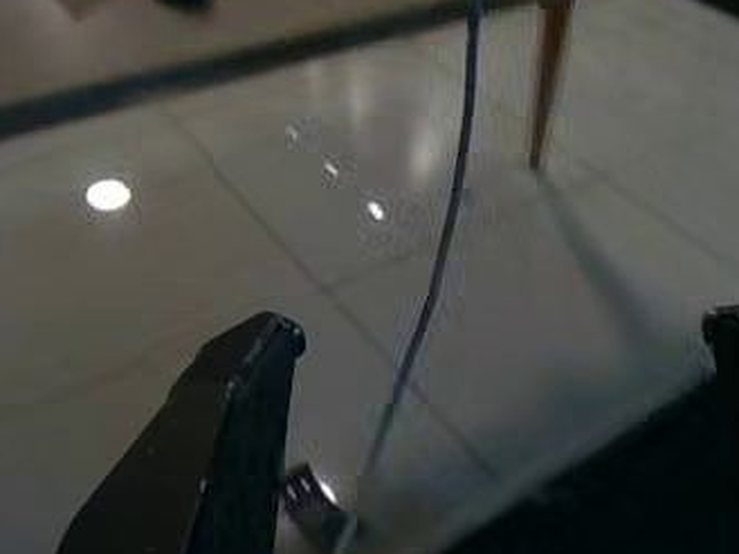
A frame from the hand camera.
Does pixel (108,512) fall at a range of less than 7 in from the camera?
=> yes
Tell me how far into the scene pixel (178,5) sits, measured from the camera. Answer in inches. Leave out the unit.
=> 18.0
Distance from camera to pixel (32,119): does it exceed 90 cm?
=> no
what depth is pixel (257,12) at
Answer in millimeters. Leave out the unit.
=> 454
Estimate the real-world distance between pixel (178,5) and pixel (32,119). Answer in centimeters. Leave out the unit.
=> 10.7
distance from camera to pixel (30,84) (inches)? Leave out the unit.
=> 15.6
